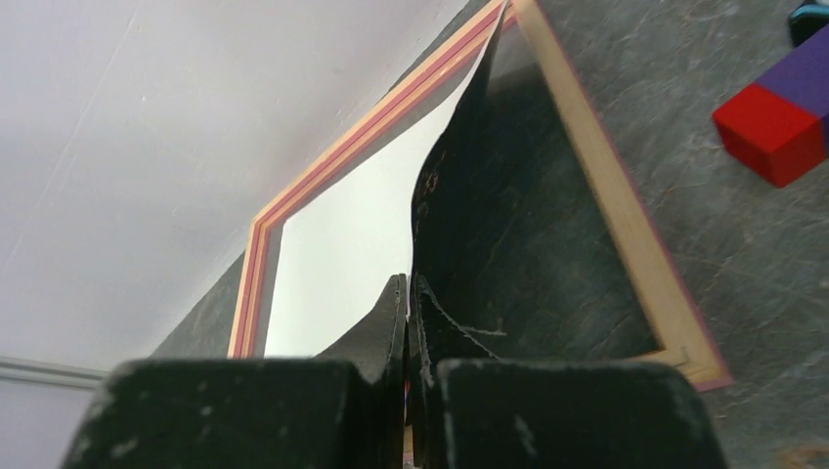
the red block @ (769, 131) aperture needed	2.9 centimetres
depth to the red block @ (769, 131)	16.5 centimetres
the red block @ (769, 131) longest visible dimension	4.3 centimetres
